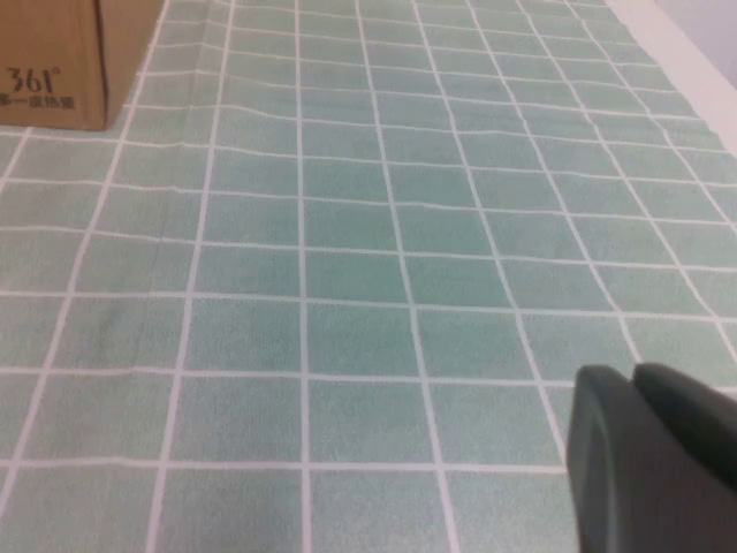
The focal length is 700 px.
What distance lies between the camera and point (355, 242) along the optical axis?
0.334 metres

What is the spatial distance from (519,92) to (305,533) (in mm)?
351

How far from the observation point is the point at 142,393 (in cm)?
25.4

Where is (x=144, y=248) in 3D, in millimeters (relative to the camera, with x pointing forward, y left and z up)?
(305, 96, 19)

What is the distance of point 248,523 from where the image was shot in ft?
0.735

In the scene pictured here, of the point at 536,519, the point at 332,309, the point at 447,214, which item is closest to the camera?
the point at 536,519

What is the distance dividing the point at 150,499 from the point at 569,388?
16.4cm

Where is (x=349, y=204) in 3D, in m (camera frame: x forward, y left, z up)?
(0.356, 0.008, 0.044)

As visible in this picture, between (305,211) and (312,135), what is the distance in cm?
7.3

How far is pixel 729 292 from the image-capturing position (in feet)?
1.129

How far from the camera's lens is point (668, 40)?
571 mm

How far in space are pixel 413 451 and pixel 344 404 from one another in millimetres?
31

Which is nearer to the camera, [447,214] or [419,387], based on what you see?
[419,387]

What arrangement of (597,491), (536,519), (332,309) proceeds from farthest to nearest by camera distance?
(332,309), (536,519), (597,491)

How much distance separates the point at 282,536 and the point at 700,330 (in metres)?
0.213

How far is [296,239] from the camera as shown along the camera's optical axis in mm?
329

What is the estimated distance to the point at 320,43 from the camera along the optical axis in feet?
1.612

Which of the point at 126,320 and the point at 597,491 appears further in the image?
the point at 126,320

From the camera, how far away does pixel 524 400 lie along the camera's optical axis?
27.6cm

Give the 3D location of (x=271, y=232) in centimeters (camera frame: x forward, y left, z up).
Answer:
(33.1, 4.5, 2.8)

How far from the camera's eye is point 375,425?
257 millimetres

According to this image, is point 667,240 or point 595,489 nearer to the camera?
point 595,489

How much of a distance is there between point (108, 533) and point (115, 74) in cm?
24.5
